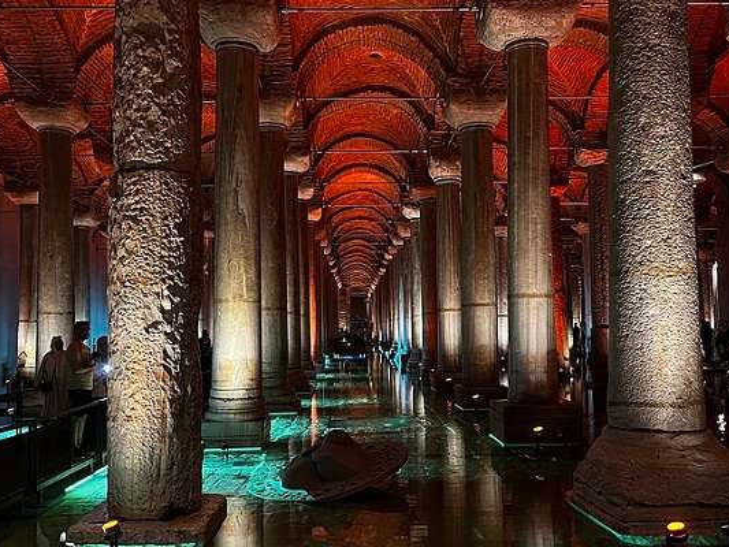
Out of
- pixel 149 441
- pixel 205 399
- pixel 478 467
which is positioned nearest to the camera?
pixel 149 441

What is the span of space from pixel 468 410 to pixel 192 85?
9259 mm

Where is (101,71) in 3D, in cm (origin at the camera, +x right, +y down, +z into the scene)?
(-545, -419, 1628)

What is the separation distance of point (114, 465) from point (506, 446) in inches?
228

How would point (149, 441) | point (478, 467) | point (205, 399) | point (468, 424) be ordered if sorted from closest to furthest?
point (149, 441)
point (478, 467)
point (468, 424)
point (205, 399)

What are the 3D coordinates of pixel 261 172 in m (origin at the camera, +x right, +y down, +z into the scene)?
(-1.73, -1.70, 13.24)

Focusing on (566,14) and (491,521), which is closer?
(491,521)

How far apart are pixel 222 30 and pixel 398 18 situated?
608cm

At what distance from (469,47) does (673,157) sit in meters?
8.39

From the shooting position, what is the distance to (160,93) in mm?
5434

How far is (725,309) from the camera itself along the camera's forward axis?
76.1 ft

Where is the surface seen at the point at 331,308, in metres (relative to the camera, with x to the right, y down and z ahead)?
(-1.94, 2.06, 46.37)

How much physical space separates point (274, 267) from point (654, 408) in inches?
334

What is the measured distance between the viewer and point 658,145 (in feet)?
19.2

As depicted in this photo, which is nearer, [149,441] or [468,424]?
[149,441]

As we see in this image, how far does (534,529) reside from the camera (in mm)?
5968

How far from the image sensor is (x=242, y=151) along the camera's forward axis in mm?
10340

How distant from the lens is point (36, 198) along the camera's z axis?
20.9 m

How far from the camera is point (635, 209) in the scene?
5884 millimetres

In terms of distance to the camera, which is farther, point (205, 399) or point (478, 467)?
point (205, 399)

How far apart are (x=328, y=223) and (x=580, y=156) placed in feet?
70.9

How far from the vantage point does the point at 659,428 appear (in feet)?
18.8

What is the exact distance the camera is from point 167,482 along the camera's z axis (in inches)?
206
